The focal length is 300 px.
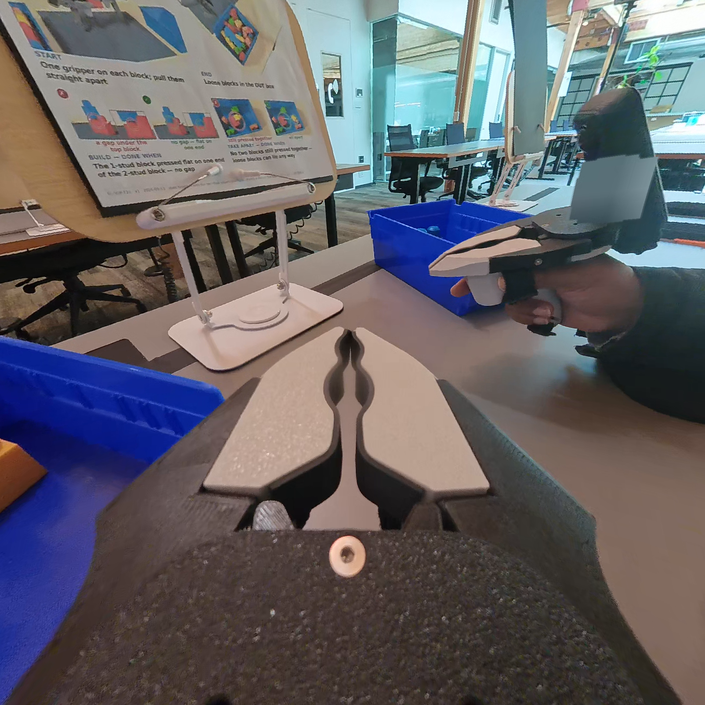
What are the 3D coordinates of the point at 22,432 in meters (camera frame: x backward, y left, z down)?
(-0.287, 0.320, 0.078)

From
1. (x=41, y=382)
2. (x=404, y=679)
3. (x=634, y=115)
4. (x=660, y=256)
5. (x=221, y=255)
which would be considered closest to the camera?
(x=404, y=679)

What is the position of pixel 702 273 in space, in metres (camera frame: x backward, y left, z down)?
(-0.259, -0.306, -0.069)

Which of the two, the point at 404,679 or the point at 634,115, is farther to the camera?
the point at 634,115

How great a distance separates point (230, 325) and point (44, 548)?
0.957ft

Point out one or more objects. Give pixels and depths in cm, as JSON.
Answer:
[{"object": "yellow block", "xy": [15, 473], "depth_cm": 22.7}]

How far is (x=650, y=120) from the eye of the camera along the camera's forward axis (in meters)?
4.576

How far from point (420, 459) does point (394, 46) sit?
7140 millimetres

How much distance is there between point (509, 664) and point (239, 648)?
36 millimetres

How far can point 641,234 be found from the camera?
0.793ft

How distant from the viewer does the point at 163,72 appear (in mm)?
288

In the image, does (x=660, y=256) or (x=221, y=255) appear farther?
(x=221, y=255)

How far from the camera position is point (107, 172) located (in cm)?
26.6

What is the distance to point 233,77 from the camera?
32.9 cm

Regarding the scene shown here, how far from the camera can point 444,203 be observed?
632mm

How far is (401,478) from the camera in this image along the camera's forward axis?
0.066m

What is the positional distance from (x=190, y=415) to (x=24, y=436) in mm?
225

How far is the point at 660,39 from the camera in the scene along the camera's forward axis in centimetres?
479.9
